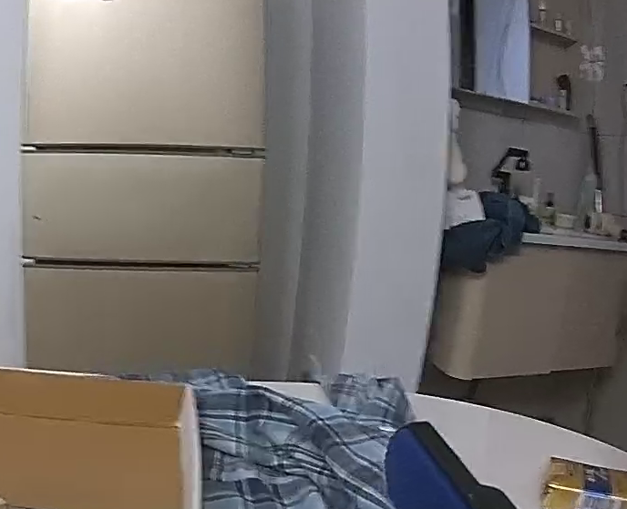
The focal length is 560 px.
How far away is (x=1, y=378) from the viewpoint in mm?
393

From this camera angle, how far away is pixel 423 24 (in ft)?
4.376

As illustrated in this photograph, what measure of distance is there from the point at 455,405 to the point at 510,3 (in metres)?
1.844

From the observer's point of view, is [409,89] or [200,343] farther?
[409,89]

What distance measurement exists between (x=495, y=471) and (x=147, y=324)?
91.7 cm

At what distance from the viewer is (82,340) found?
114.7cm

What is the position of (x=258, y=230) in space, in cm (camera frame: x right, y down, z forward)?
(-12.0, -5.1, 121.8)

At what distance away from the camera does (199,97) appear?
1.131 m

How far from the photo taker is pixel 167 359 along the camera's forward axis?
120.8 cm

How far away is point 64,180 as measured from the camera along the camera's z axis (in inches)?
42.50

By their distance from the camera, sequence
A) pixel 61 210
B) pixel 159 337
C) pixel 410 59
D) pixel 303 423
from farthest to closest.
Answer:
1. pixel 410 59
2. pixel 159 337
3. pixel 61 210
4. pixel 303 423

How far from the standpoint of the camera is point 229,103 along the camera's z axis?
1153 millimetres

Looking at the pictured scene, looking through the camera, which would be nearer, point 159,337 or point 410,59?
point 159,337

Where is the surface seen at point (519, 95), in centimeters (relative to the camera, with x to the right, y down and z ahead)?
(79.1, -56.8, 192.9)

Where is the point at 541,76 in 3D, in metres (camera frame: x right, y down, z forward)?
(0.908, -0.650, 1.945)

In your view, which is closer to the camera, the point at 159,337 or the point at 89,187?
the point at 89,187

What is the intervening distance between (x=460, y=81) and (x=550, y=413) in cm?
140.3

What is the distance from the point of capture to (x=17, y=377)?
397 millimetres

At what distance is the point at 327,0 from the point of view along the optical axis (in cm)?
154.2

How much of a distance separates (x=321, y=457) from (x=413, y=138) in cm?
111.1

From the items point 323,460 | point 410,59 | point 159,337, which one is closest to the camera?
point 323,460

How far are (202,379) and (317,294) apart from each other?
1086 mm

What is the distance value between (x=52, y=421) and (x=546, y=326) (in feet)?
4.903
